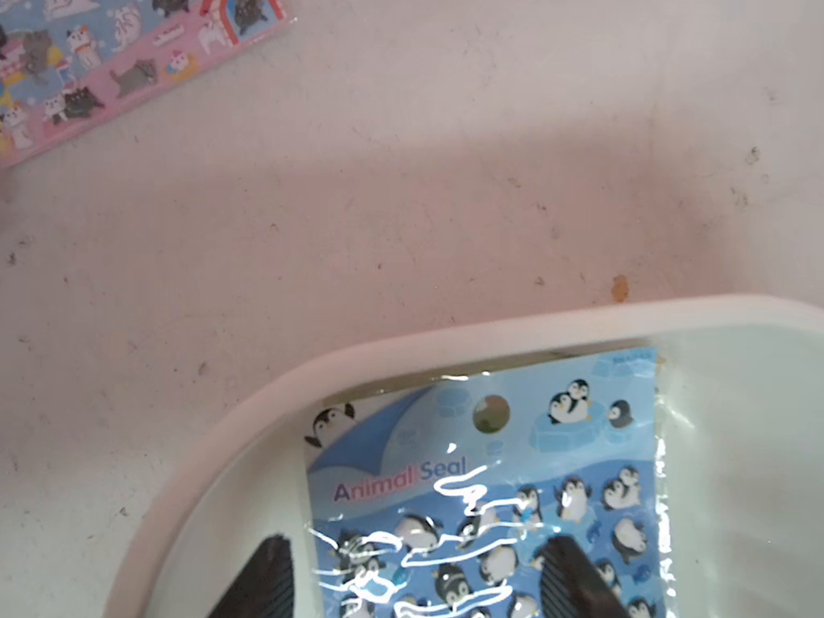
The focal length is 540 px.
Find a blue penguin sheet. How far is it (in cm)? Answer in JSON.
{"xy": [468, 466], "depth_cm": 13.6}
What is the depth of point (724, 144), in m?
0.178
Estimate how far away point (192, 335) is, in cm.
16.0
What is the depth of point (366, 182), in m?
0.167
